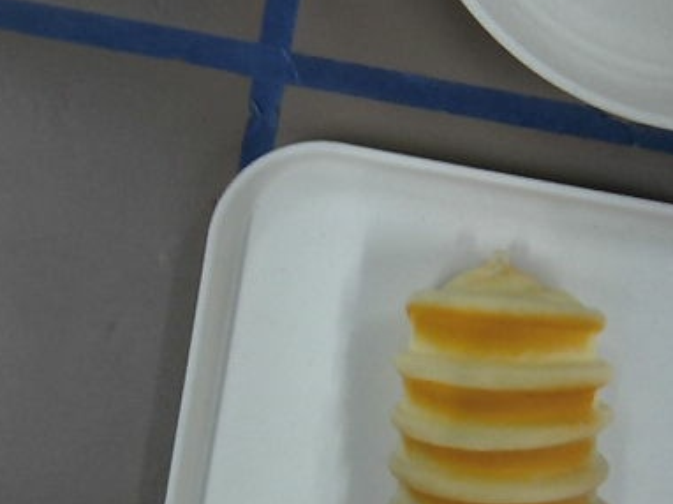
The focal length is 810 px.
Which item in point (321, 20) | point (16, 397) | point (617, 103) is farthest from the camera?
point (16, 397)

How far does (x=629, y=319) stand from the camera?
0.256m

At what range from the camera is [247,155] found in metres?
0.255

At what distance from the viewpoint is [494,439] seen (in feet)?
0.708

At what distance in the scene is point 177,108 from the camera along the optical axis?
25.4 centimetres

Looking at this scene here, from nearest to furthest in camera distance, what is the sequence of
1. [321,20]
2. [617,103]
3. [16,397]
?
[617,103] → [321,20] → [16,397]

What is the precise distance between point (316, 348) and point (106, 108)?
9.9 cm

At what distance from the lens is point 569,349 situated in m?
0.224

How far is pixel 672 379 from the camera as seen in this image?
25.8cm

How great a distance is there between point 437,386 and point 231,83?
111mm

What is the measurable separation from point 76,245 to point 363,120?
9.9cm

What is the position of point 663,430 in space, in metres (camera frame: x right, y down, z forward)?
(0.106, 0.058, 0.260)

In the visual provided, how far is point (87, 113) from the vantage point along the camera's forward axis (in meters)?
0.255

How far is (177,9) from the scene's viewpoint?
25.0cm

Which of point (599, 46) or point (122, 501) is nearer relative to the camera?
point (599, 46)

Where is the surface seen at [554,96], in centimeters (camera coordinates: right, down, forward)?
(6.7, -4.8, 25.0)

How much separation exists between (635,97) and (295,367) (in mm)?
131

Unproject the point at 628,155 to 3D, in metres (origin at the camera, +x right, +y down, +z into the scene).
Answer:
(0.091, -0.030, 0.251)

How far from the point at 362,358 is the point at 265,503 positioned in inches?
2.30

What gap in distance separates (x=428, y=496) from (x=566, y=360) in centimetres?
5.5

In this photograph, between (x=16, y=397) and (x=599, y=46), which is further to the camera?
(x=16, y=397)

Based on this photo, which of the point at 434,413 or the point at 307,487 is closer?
the point at 434,413

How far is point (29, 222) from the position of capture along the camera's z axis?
0.260 m
